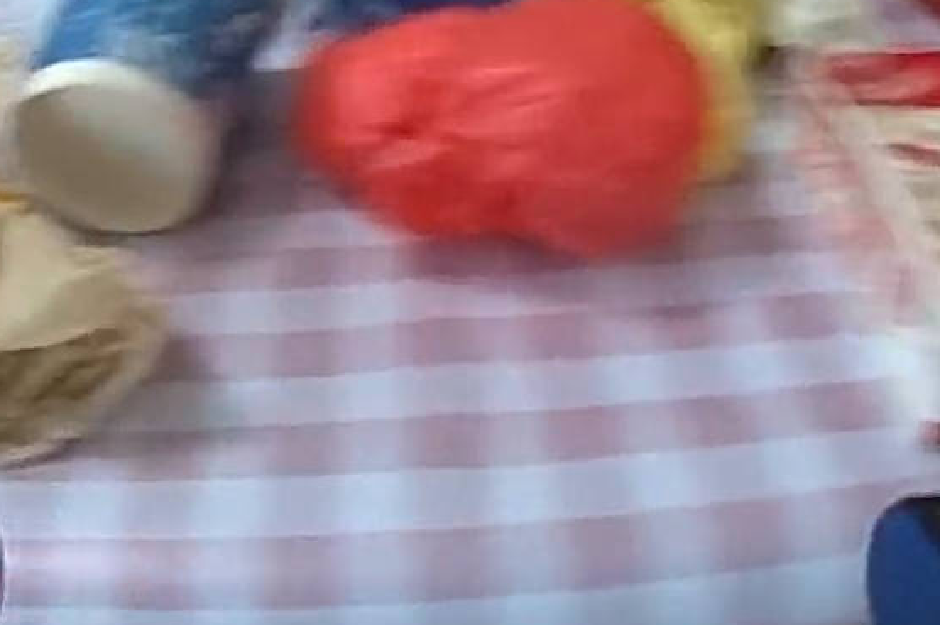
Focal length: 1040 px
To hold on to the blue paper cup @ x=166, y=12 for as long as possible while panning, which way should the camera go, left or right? Left
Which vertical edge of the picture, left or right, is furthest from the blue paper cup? Right
